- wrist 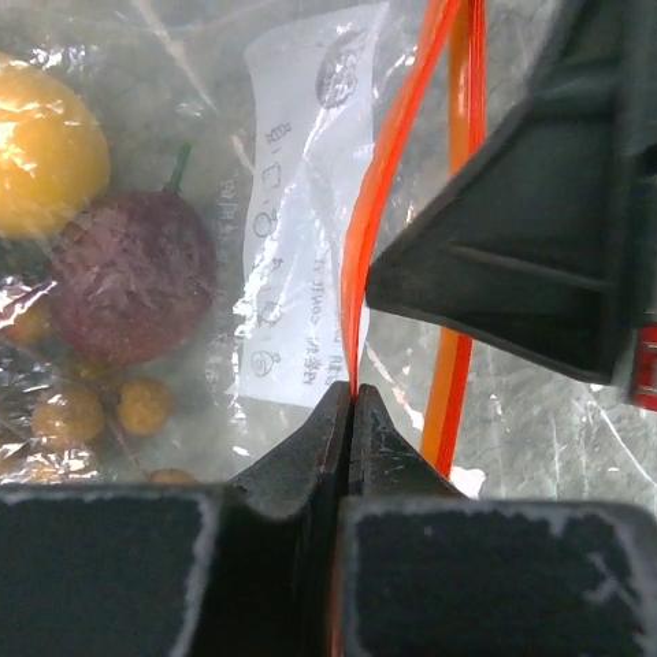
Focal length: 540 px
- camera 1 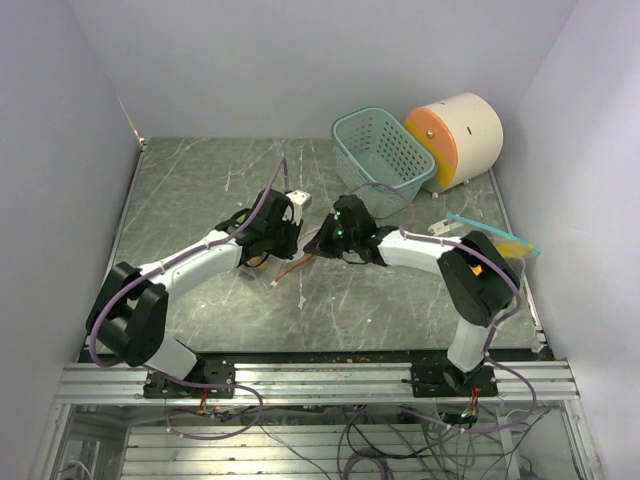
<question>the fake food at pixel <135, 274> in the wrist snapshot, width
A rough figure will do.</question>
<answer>7 centimeters</answer>
